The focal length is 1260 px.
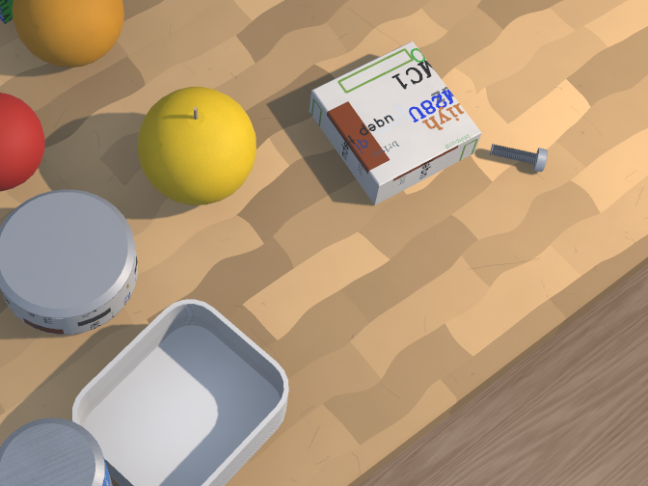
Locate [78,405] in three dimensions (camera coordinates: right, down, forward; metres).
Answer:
(-0.138, 0.091, 0.704)

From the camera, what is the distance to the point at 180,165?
0.751 metres

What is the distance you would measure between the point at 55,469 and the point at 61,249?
0.190m

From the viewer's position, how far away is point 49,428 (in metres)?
0.598

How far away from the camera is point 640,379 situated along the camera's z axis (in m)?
1.489

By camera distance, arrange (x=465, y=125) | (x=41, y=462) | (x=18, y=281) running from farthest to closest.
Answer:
(x=465, y=125) > (x=18, y=281) > (x=41, y=462)

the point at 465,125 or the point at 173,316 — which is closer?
the point at 173,316

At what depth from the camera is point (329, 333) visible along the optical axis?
0.773 metres

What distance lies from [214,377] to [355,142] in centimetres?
17.5

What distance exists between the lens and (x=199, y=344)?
761mm

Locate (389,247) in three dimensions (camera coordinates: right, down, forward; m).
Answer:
(0.041, 0.003, 0.801)

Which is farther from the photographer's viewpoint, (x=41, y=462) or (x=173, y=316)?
(x=173, y=316)

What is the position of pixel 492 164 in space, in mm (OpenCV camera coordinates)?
(111, -52, 833)

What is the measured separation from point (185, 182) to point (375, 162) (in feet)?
0.403

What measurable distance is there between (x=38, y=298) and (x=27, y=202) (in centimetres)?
6.4

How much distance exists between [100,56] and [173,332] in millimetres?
194

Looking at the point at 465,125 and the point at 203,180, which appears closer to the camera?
the point at 203,180

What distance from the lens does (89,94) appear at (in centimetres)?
83.5

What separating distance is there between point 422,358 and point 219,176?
0.166 m

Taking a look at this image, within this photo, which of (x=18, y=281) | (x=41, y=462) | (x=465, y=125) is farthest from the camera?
(x=465, y=125)

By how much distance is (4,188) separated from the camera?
2.545 ft

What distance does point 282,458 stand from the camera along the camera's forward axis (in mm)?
737

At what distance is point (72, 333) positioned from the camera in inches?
29.72
